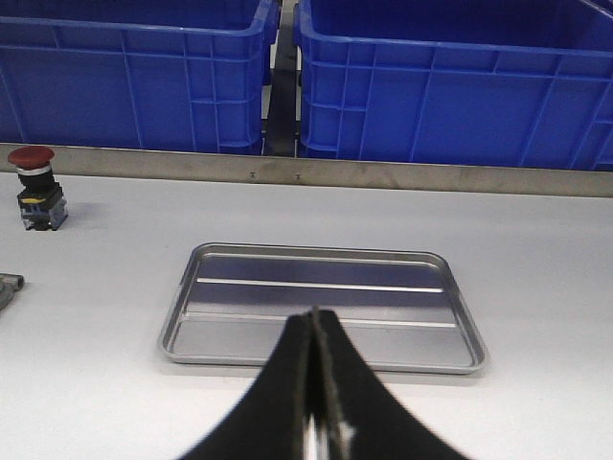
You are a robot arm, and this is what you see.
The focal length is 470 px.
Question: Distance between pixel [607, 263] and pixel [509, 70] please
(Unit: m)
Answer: It's about 0.224 metres.

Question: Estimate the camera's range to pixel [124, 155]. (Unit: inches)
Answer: 22.6 inches.

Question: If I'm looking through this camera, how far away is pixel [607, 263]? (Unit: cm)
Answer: Somewhere near 47.5 centimetres.

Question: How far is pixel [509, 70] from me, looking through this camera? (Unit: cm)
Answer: Its depth is about 51.4 centimetres.

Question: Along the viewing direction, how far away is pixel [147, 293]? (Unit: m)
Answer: 0.398 metres, roughly.

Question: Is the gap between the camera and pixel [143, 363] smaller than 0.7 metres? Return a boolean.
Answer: True

